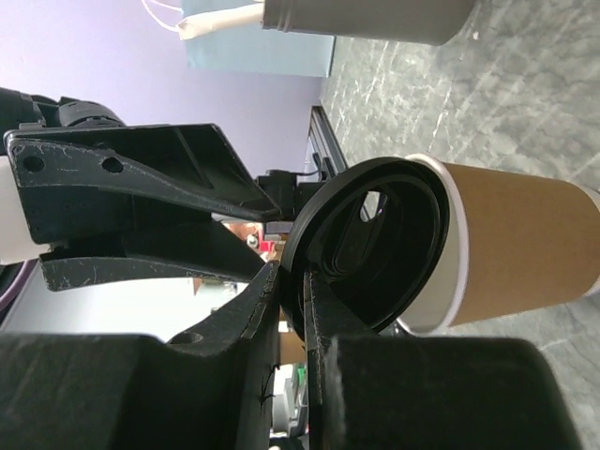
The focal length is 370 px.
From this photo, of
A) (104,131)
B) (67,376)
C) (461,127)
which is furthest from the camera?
(461,127)

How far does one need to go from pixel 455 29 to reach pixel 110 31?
683 millimetres

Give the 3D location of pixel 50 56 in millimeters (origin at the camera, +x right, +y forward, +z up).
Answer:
(-505, 717, 327)

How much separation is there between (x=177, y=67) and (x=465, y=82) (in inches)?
25.94

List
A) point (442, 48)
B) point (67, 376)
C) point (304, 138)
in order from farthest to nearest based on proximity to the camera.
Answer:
point (304, 138), point (442, 48), point (67, 376)

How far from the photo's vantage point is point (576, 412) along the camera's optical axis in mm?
194

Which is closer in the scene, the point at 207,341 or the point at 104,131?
the point at 207,341

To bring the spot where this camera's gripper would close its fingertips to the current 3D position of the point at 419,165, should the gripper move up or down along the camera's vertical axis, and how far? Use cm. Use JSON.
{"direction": "up", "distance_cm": 4.1}

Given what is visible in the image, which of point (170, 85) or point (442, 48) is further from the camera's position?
point (170, 85)

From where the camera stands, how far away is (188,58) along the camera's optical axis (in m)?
0.671

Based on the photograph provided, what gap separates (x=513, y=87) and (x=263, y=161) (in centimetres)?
75.8

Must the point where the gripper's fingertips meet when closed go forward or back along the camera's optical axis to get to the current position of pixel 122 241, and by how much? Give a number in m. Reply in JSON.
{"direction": "forward", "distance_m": 0.063}

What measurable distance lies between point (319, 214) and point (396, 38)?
0.249 metres

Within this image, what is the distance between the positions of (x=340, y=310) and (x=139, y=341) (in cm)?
6.5

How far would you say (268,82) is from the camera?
32.07 inches

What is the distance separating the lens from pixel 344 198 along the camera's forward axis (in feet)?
0.429

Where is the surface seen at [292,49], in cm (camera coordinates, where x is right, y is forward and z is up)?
(-2.8, 68.1, 32.2)

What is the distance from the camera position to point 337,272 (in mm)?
171

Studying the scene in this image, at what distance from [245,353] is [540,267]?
0.471ft

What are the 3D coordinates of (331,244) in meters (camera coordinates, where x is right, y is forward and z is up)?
(0.010, 0.160, -0.009)

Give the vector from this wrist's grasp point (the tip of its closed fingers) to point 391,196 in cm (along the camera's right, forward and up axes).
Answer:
(4.3, 1.5, 3.0)

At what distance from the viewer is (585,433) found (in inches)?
7.46

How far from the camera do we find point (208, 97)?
32.29 inches

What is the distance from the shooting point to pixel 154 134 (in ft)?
0.663

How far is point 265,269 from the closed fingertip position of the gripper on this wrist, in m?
0.019

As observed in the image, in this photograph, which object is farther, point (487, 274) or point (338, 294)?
point (338, 294)

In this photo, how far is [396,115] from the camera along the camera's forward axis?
0.417 metres
